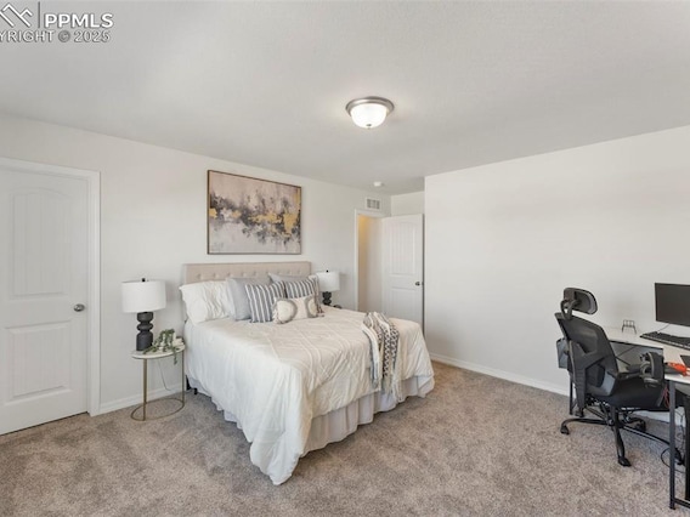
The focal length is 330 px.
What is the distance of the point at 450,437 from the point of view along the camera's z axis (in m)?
2.49

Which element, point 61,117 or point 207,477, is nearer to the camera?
point 207,477

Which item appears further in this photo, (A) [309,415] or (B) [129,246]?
(B) [129,246]

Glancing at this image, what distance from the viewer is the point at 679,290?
2.47 m

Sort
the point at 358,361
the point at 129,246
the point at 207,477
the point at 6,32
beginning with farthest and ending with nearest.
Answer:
1. the point at 129,246
2. the point at 358,361
3. the point at 207,477
4. the point at 6,32

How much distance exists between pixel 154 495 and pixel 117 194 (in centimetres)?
240

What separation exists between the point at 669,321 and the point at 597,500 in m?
1.53

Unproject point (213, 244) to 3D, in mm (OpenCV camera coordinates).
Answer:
(-1417, -150, 3618)

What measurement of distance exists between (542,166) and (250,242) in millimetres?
3252

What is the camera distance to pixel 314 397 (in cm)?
221

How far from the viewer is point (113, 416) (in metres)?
2.85

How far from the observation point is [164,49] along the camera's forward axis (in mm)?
1695

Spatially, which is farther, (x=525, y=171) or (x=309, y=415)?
(x=525, y=171)

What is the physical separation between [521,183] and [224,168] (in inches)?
127

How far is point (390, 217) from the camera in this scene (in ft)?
16.9

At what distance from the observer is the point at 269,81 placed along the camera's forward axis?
2007 millimetres

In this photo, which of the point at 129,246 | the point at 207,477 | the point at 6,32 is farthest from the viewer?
the point at 129,246

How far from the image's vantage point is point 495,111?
2365 millimetres

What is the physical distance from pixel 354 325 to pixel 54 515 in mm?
2151

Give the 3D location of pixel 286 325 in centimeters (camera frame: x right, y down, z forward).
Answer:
(-53, 61, 303)

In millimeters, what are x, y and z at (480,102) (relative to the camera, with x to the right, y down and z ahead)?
(912, -1049, 2231)

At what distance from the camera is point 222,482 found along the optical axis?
202 cm

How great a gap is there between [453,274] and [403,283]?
996 millimetres
